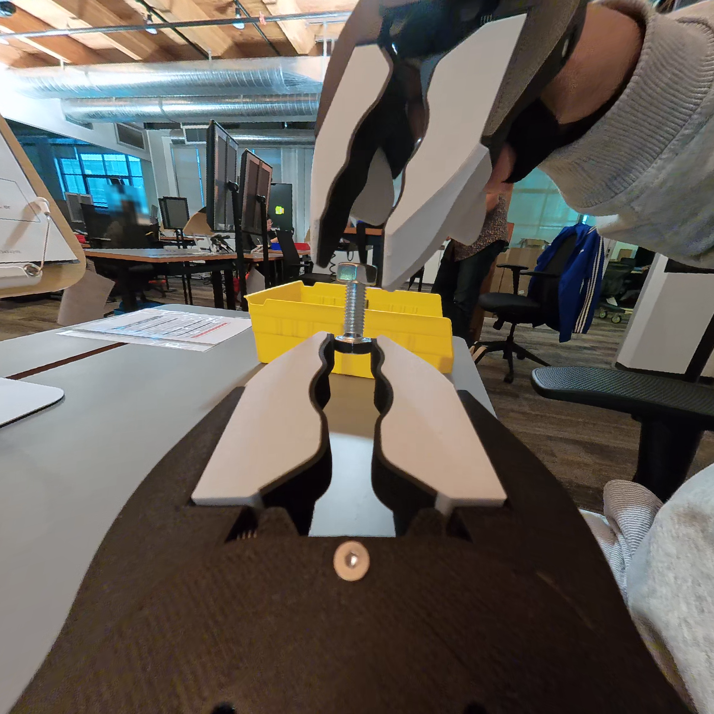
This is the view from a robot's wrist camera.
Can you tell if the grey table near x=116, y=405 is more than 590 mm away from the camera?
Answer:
no
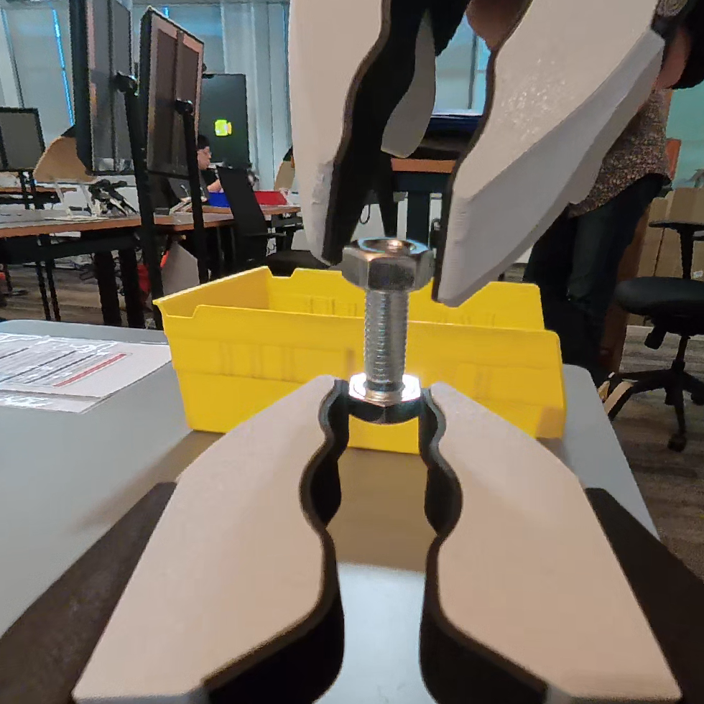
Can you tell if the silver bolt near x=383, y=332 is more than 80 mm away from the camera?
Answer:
yes
